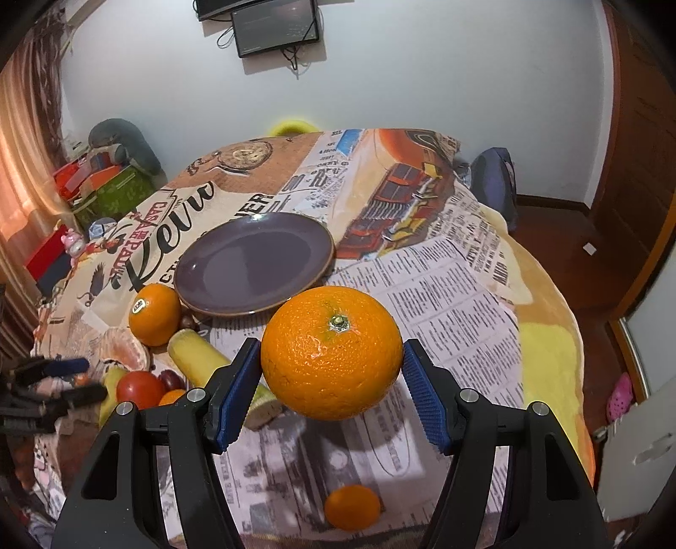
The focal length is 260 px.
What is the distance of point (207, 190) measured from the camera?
0.446m

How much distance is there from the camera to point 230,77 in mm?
963

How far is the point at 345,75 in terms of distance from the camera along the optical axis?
96.9 centimetres

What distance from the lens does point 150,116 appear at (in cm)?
105.3

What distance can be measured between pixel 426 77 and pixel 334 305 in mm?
1371

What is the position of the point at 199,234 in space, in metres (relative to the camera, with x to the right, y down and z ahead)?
(-0.211, -0.073, 0.379)

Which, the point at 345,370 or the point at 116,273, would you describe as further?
the point at 116,273

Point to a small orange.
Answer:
[353, 507]

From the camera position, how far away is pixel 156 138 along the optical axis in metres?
1.157

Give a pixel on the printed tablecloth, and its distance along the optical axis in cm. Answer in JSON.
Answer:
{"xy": [444, 296], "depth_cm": 23.8}

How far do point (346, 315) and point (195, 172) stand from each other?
1.940 ft

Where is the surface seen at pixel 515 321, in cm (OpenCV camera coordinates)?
(17.7, 4.0, 20.3)

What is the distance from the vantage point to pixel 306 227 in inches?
12.99

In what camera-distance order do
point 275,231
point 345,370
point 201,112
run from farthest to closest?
point 201,112, point 275,231, point 345,370

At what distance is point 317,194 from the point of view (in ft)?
1.340

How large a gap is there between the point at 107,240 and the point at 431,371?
0.555 metres

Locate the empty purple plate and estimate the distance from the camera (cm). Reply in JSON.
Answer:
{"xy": [254, 262], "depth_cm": 30.5}

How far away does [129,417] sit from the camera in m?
0.054

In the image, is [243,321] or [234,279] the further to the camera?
[234,279]

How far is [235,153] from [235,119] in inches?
33.74
